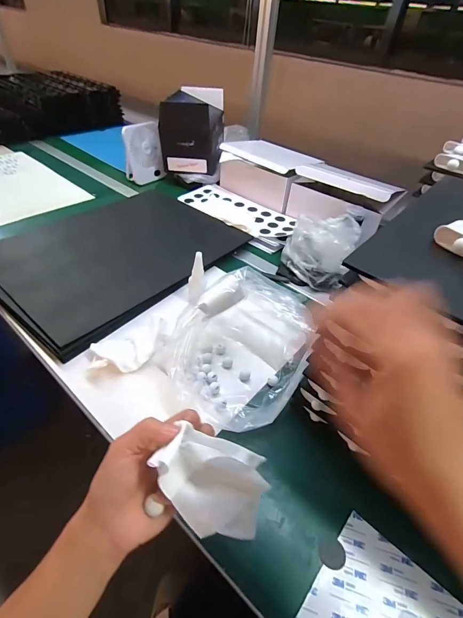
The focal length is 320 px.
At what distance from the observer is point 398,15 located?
1449 millimetres

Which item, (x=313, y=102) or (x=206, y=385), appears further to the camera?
(x=313, y=102)

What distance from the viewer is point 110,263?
0.735 meters

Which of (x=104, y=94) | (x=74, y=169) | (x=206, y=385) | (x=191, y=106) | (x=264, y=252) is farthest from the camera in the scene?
(x=104, y=94)

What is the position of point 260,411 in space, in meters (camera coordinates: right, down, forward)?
(0.041, 0.145, 0.446)

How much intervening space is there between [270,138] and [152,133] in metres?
0.882

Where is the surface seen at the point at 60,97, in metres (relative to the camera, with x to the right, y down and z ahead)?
(-0.665, -0.821, 1.232)

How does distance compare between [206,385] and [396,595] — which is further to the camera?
[206,385]

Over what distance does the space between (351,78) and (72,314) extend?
4.862 ft

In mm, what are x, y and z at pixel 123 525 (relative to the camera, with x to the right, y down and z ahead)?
(-90, 180, 263)

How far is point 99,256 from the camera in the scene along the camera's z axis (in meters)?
0.737

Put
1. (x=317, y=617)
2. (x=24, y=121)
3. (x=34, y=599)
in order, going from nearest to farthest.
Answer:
(x=34, y=599) < (x=317, y=617) < (x=24, y=121)

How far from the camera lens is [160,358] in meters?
0.507

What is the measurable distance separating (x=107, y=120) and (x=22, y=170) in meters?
0.564

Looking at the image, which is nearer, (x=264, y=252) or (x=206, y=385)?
(x=206, y=385)

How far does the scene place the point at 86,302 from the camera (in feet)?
2.082

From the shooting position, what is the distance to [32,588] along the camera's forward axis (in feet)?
0.856

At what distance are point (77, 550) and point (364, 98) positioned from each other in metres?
1.705

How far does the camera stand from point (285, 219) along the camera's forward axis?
864mm

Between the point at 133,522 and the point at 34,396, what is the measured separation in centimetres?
118.6

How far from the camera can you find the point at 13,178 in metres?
0.986

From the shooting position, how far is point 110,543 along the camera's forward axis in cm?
26.0

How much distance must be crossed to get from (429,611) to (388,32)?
209.8cm
